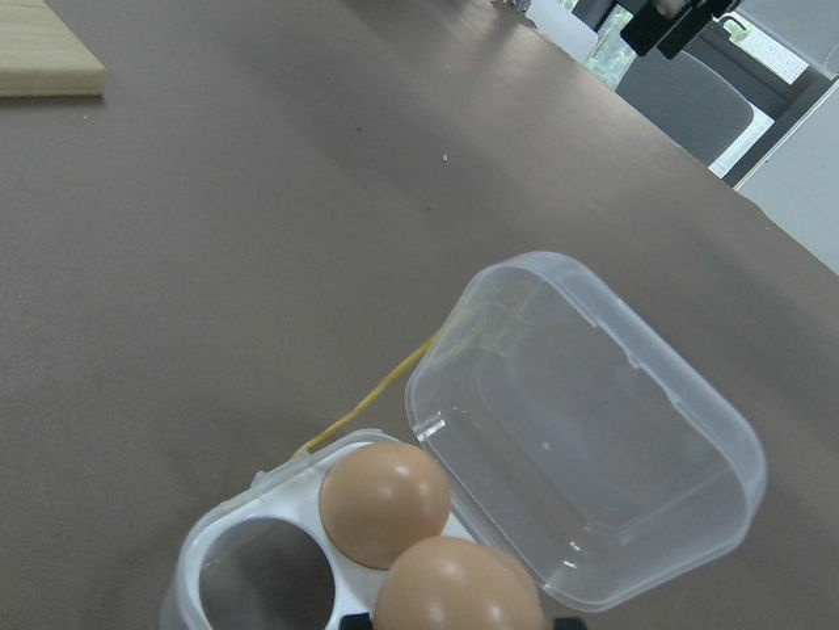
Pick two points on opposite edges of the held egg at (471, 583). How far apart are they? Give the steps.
Physical span ≈ 3.9 cm
Opposite edges: (383, 583), (534, 583)
Span in the image = 534 − 383 = 151 px
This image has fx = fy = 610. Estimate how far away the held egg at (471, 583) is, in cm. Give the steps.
Distance from the camera = focal length × physical span / span in the image = 610 × 3.9 / 151 = 15.8 cm
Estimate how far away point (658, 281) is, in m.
0.584
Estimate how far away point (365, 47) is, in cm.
63.0
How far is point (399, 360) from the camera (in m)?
0.326
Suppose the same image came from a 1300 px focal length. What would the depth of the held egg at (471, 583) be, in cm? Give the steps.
Distance from the camera = focal length × physical span / span in the image = 1300 × 3.9 / 151 = 33.6 cm
